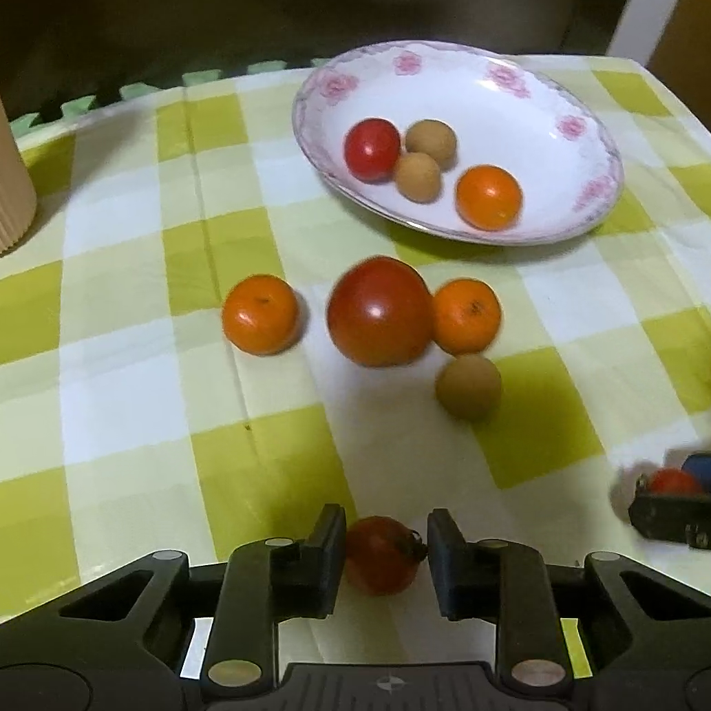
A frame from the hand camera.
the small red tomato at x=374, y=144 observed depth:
231 millimeters.
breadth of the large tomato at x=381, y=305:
41 millimeters.
